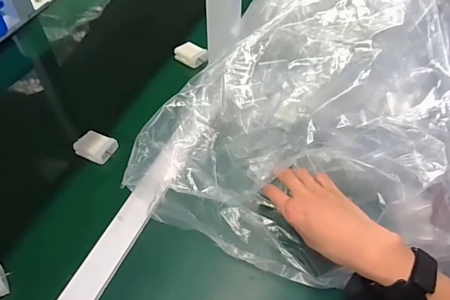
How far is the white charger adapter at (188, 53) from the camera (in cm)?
67.1
